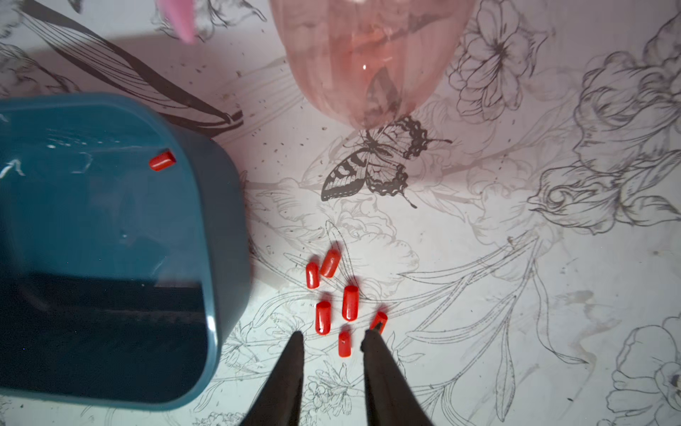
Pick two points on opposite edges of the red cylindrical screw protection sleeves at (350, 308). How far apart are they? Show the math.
Physical span: about 2.5 cm
Edges: (349, 321), (352, 285)
Span in pixels = sqrt((352 - 349)^2 + (321 - 285)^2) = 36 px
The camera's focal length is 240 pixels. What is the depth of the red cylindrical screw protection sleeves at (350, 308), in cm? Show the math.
Depth = focal length * physical span / span in pixels = 240 * 2.5 / 36 = 16.7 cm
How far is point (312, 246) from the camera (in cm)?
18.1
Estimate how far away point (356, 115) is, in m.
0.16
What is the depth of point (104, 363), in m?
0.17
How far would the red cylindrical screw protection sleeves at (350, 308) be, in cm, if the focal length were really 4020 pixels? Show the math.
Depth = focal length * physical span / span in pixels = 4020 * 2.5 / 36 = 279.2 cm
